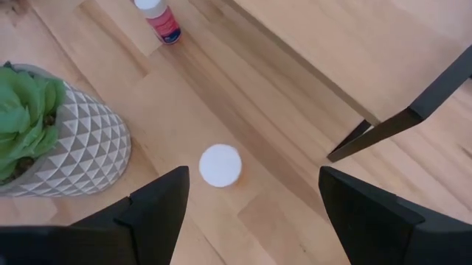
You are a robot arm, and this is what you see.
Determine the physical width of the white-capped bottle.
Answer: Looks like 1.8 inches.
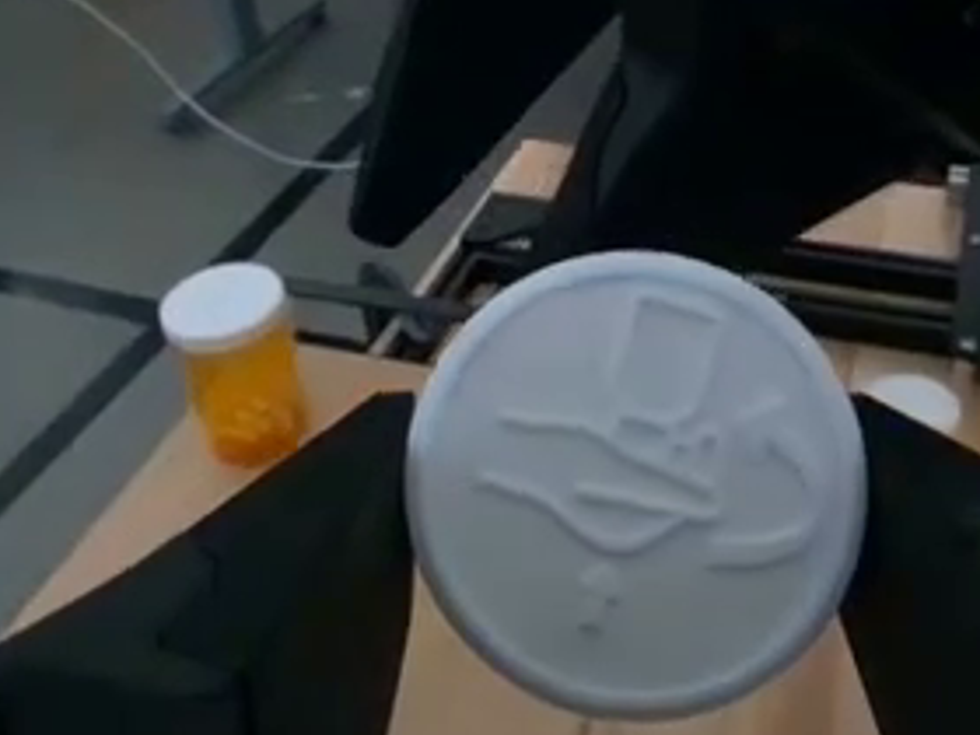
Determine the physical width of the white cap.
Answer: Looks like 1.4 inches.
